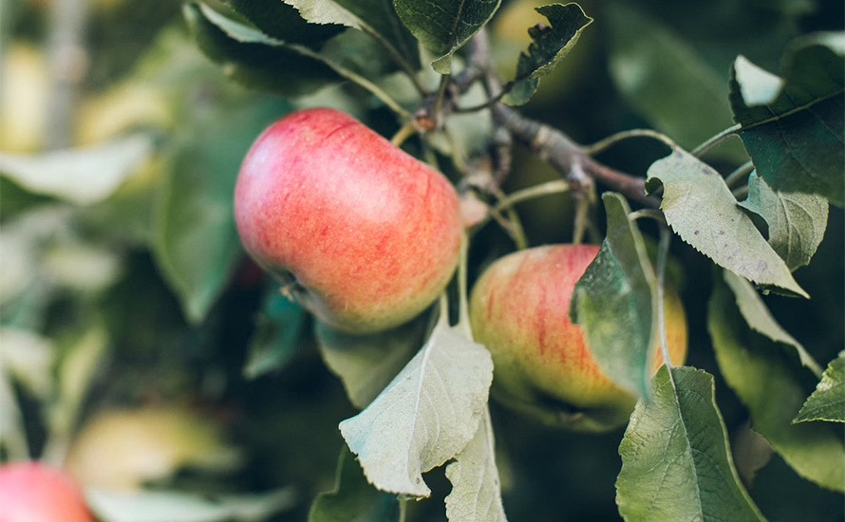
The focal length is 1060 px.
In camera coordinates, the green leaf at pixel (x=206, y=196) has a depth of 425 mm.
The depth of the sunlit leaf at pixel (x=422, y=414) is 303 mm.
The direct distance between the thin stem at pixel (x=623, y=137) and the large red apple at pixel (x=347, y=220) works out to 102 mm.
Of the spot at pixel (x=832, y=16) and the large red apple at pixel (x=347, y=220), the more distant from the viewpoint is the spot at pixel (x=832, y=16).
